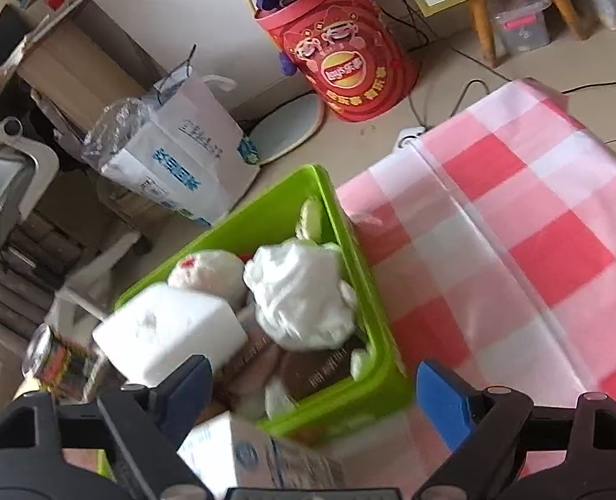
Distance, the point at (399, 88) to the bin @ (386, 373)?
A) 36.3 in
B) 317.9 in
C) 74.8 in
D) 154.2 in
A) 36.3 in

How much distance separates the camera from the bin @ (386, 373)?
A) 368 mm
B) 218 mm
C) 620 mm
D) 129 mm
B) 218 mm

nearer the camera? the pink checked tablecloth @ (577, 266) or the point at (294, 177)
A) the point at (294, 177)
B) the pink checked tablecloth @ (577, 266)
B) the pink checked tablecloth @ (577, 266)

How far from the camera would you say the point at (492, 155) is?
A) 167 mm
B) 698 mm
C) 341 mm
C) 341 mm

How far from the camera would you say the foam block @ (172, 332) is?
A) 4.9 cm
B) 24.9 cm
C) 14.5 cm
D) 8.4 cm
B) 24.9 cm

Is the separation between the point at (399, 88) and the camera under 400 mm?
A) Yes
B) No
B) No

